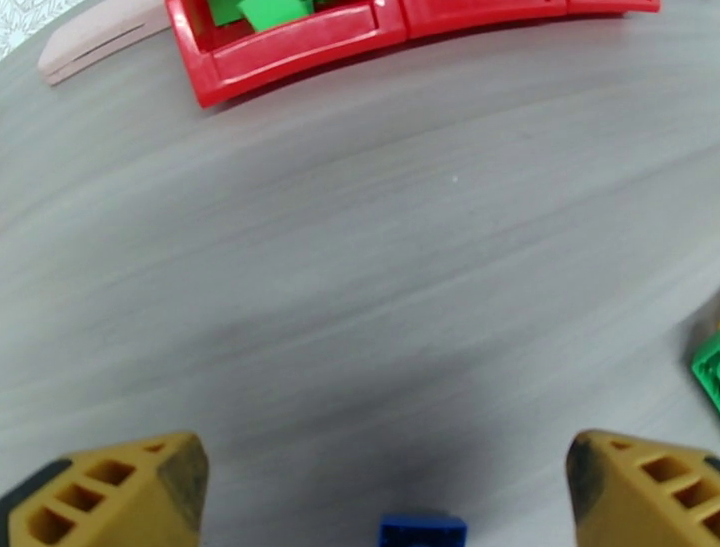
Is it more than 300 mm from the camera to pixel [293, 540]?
No.
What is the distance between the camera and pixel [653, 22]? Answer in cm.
25.4 cm.
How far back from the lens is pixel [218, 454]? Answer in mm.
160 mm.
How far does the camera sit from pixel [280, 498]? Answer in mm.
153 mm.
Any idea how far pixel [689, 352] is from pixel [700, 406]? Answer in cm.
3.0 cm.
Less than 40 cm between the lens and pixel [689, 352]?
Yes.
